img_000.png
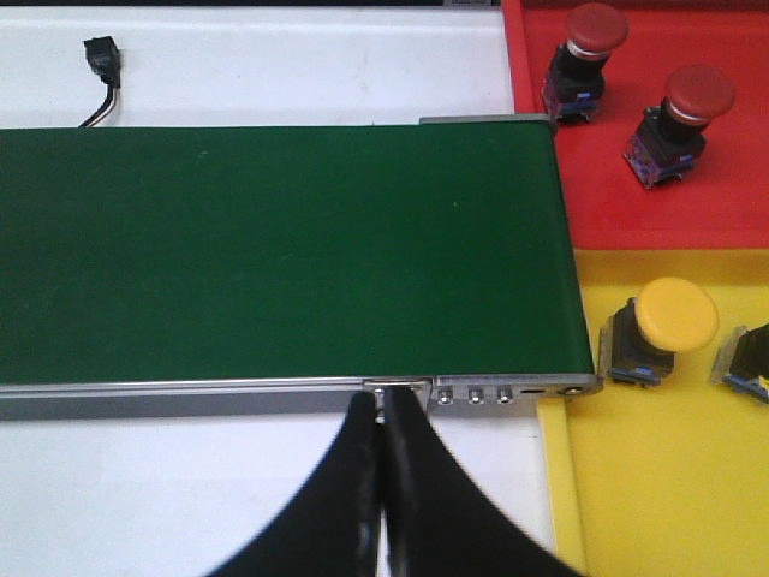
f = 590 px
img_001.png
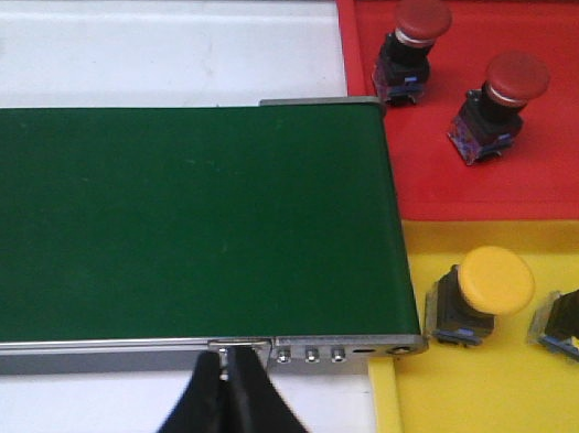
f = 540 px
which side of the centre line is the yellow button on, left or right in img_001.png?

Right.

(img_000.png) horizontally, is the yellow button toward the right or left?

Right.

